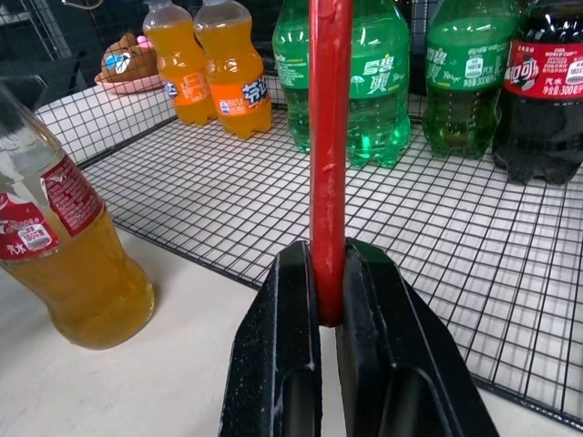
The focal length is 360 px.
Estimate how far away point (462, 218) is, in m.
0.250
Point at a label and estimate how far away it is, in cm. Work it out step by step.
Pixel: (543, 70)
Endpoints: (542, 97), (545, 43)
Span in the image = sqrt((545 - 542)**2 + (97 - 43)**2) = 54 px
Physical span ~ 3.1 cm
Distance from the camera = focal length * physical span / span in the image = 360 * 3.1 / 54 = 20.7 cm
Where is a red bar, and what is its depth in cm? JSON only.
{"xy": [331, 15], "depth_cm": 6.8}
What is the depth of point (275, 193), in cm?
31.1
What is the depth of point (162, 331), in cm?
21.4
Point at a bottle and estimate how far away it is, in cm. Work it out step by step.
Pixel: (238, 81)
Endpoints: (207, 74), (262, 60)
Span in the image = sqrt((262 - 207)**2 + (74 - 60)**2) = 57 px
Physical span ~ 5.7 cm
Distance from the camera = focal length * physical span / span in the image = 360 * 5.7 / 57 = 36.0 cm
